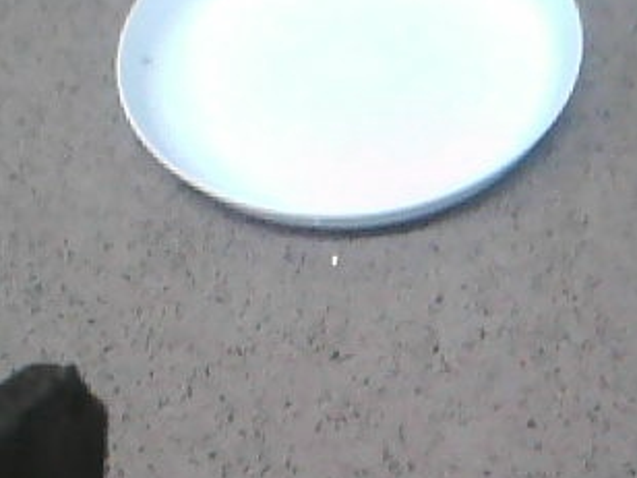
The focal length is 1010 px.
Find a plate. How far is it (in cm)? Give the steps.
Location: (342, 61)
Endpoints: (118, 61), (580, 61)
Apparent span = 580 - 118 = 462 px
Physical span: about 18.0 cm
Distance from the camera = focal length * physical span / apparent span = 1010 * 18.0 / 462 = 39.4 cm
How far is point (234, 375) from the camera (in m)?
0.333
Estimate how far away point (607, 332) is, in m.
0.336
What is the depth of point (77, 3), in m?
0.451
